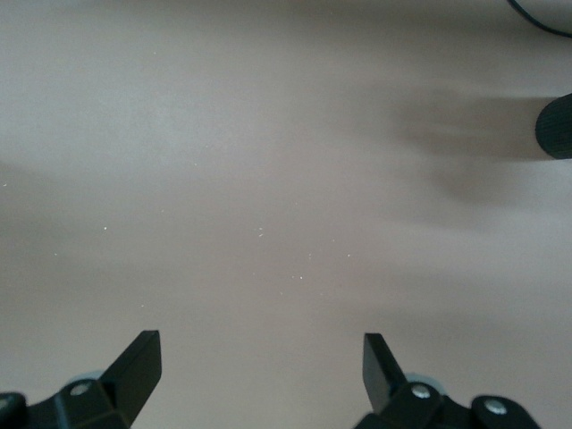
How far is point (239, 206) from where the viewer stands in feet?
1.870

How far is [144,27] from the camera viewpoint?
0.552m

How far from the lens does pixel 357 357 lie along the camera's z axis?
0.583m

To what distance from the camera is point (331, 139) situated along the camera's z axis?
552 mm

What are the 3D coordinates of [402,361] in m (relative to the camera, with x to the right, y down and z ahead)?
(0.193, 0.245, 0.579)

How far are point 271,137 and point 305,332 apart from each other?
330 mm

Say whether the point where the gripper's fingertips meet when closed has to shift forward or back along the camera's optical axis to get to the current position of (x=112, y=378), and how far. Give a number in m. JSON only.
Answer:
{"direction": "back", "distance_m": 0.050}

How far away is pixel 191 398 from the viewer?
0.607 m

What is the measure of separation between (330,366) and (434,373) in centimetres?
17.6

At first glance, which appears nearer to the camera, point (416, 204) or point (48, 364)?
point (416, 204)

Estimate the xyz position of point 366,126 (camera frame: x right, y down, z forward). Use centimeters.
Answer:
(12.5, -14.2, 54.7)

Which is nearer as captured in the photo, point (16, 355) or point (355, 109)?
point (355, 109)

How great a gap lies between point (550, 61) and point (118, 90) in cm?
68.2

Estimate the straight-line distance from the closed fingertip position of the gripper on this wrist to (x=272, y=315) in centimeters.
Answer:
43.4

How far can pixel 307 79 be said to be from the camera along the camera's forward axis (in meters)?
0.546

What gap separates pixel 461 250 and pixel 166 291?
495 mm

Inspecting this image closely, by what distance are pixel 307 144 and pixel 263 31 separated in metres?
0.190

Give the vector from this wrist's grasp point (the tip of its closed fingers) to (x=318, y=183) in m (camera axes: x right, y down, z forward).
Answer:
(0.060, -0.112, 0.396)

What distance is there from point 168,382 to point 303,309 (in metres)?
0.275

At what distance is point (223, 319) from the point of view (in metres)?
0.590

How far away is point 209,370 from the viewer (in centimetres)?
60.0

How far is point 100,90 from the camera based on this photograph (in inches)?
22.26

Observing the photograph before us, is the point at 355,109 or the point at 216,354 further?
the point at 216,354

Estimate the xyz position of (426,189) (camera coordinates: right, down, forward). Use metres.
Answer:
(0.221, -0.042, 0.551)

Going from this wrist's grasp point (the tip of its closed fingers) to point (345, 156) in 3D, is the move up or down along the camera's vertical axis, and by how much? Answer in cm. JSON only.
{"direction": "up", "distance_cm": 15.4}
